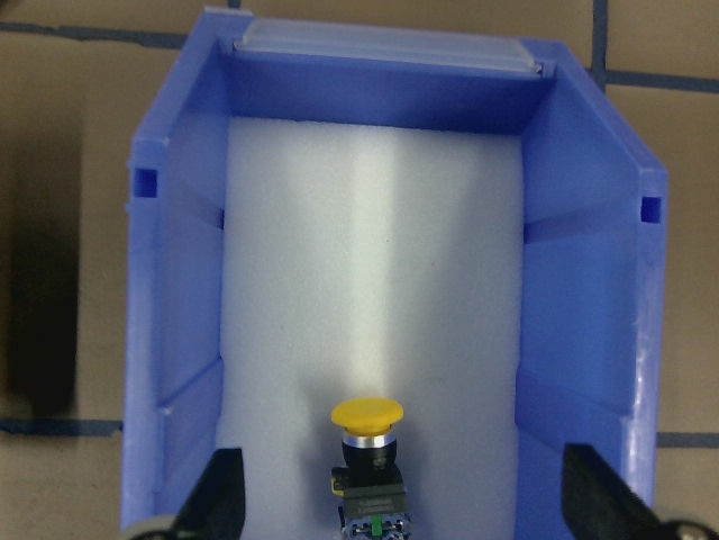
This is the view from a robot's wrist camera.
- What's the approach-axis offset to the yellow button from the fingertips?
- about 11.1 cm
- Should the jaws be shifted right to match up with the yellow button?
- nope
